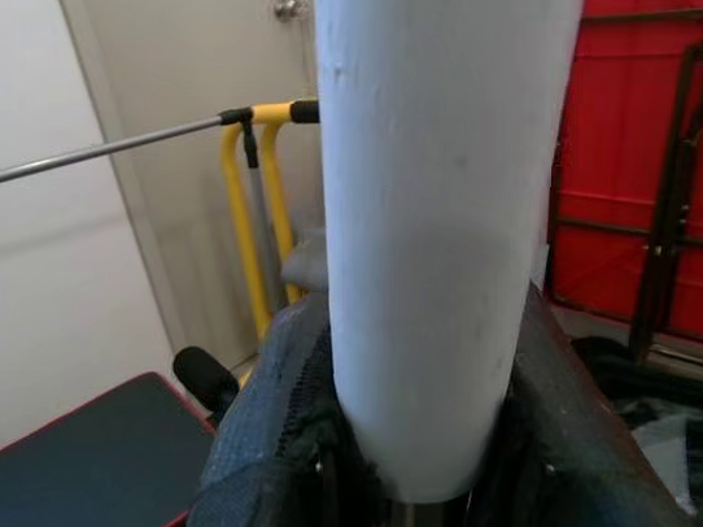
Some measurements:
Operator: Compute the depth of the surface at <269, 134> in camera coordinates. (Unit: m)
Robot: About 1.152 m.
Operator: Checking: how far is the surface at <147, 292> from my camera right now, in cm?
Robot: About 111.8 cm.
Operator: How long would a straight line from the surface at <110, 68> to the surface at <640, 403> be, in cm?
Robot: About 112.3 cm.
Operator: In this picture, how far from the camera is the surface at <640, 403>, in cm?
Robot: About 87.7 cm.
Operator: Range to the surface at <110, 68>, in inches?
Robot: About 38.7 in.
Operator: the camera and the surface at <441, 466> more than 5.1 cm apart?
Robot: Yes.
